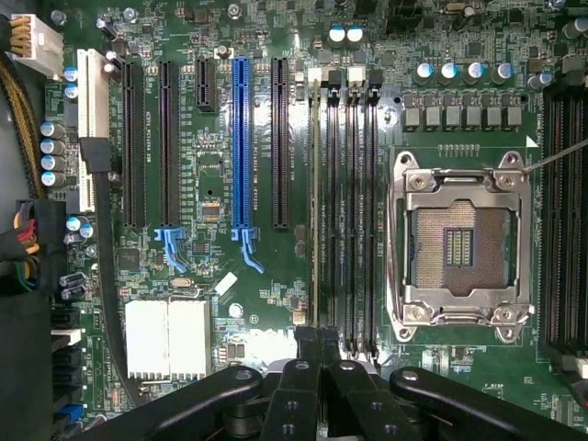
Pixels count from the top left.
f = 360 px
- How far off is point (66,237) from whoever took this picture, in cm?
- about 19.4 cm
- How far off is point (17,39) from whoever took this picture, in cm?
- about 17.5 cm
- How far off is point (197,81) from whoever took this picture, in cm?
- about 19.2 cm
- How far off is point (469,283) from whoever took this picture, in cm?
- about 19.2 cm
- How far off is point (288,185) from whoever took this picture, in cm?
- about 19.7 cm
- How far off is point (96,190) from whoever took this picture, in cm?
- about 18.5 cm
